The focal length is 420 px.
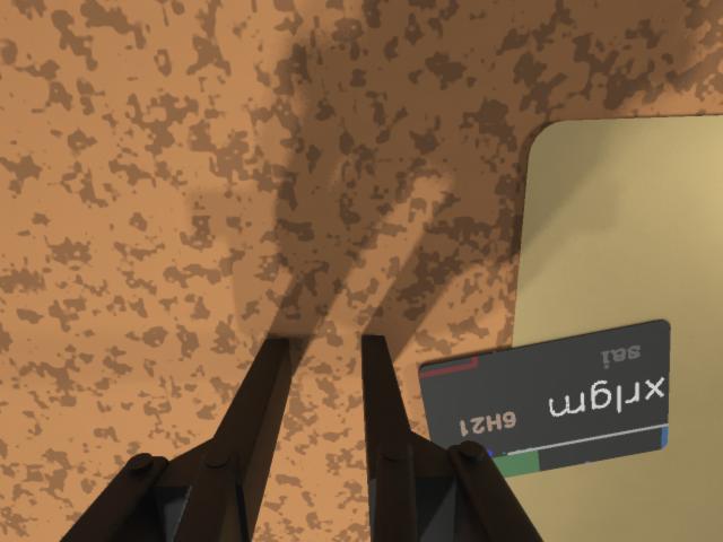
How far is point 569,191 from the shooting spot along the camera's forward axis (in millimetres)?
128

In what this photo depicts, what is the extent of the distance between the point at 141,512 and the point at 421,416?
0.099m

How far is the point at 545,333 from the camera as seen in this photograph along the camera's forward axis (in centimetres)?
14.2

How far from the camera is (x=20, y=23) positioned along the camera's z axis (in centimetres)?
11.1

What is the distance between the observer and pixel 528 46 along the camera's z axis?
0.116m

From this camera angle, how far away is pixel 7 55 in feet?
0.373

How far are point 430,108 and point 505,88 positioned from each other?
22 millimetres

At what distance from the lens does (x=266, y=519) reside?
0.166 m

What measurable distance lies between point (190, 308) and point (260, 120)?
64 millimetres

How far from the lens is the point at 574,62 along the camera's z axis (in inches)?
4.64

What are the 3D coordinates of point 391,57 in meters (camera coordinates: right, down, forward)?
(0.008, -0.059, 0.116)

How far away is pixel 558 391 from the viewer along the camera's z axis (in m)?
0.149

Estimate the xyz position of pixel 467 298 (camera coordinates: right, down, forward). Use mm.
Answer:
(35, 9, 139)
